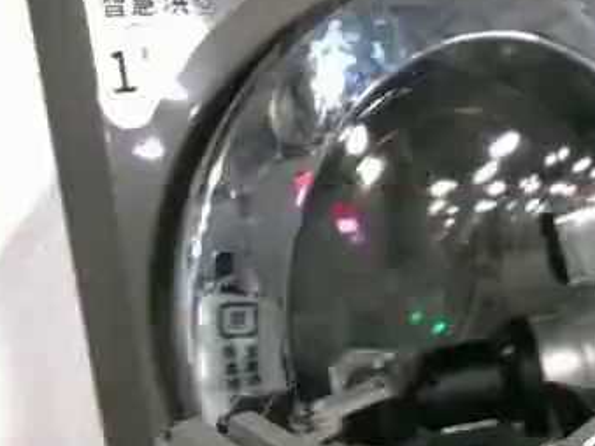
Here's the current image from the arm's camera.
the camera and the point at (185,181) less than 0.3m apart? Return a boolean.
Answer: False
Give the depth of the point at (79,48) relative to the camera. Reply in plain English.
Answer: Maybe 0.510m.
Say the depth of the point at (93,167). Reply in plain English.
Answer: Around 0.511m.
